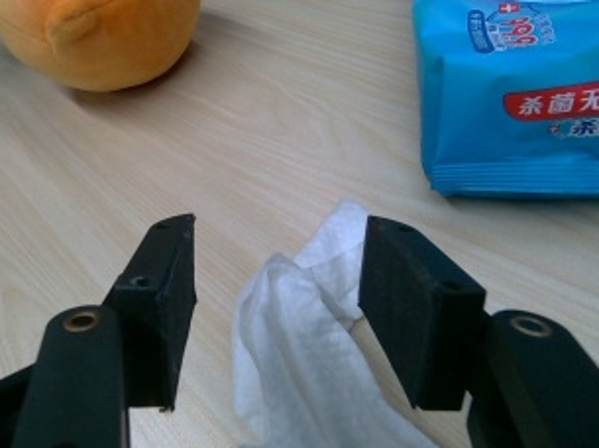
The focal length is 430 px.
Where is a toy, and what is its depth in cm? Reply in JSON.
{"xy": [101, 34], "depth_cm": 24.1}
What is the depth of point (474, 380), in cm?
7.0
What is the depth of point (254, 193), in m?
0.216
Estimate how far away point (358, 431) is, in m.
0.135
